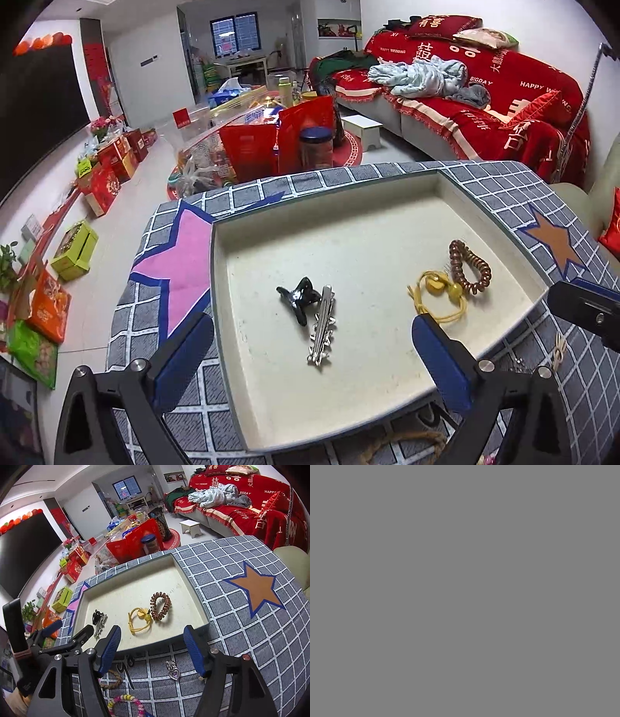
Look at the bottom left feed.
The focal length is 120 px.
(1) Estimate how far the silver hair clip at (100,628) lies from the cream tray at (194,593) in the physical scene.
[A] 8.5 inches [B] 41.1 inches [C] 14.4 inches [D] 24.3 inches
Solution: A
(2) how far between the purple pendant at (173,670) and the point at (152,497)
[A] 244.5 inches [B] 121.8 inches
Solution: A
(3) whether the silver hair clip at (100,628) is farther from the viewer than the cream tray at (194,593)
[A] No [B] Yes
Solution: B
